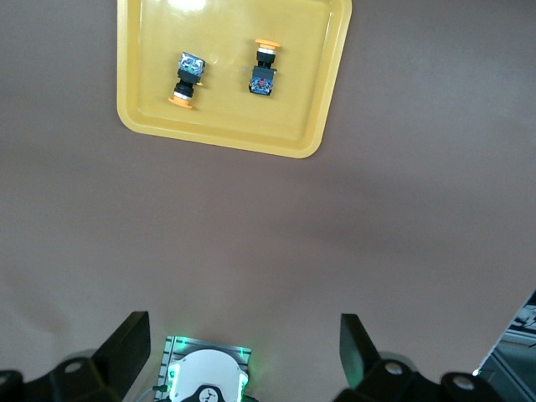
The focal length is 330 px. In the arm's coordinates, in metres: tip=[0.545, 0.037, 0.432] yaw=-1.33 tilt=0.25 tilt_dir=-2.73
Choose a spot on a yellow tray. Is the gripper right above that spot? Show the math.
Yellow tray: pixel (244, 129)
Spot straight below the gripper: (250, 150)
Gap right in the picture ~ -0.009 m
Gap up in the picture ~ 0.033 m
Picture right, in the arm's axes = (cos(yaw), sin(yaw)) = (cos(-1.33), sin(-1.33)) = (0.238, -0.971)
Picture up, in the arm's axes = (-sin(yaw), cos(yaw)) = (0.971, 0.238)
Move = gap right * picture right + gap up * picture up = -0.009 * (0.238, -0.971) + 0.033 * (0.971, 0.238) = (0.030, 0.017) m
Target = tip + move = (0.545, 0.037) + (0.030, 0.017) = (0.575, 0.054) m
Length of the move = sqrt(0.030**2 + 0.017**2) = 0.034 m
Lined up (within 0.02 m)? 0.034 >= 0.02, so no
